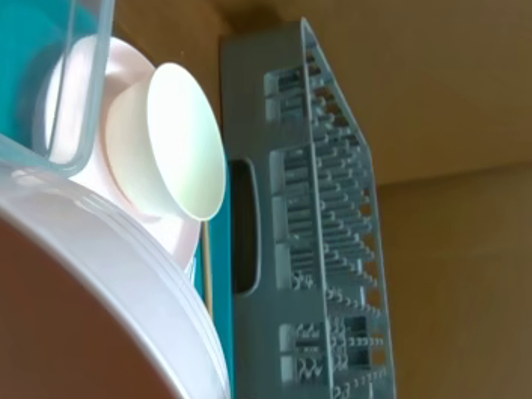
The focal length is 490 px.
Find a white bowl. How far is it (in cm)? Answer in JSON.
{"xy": [142, 145], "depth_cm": 32.6}
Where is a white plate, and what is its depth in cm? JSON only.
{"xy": [175, 231], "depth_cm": 39.9}
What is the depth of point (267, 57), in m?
0.569
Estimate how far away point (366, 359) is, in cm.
92.1
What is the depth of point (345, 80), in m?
0.764
